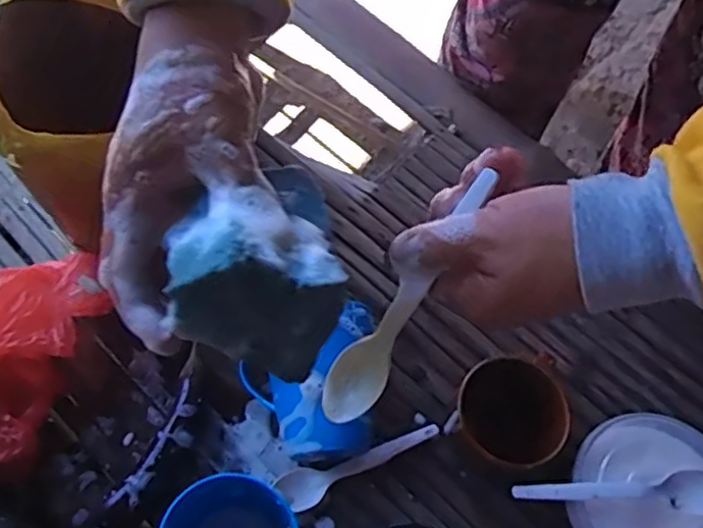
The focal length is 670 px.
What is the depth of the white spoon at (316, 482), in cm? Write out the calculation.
Edge pixels: (284, 498), (432, 424)
Actual span across the view ~ 13.2 cm
Span in pixels = sqrt((432 - 284)**2 + (498 - 424)**2) = 165 px
Depth = focal length * actual span / span in pixels = 670 * 13.2 / 165 = 53.6 cm
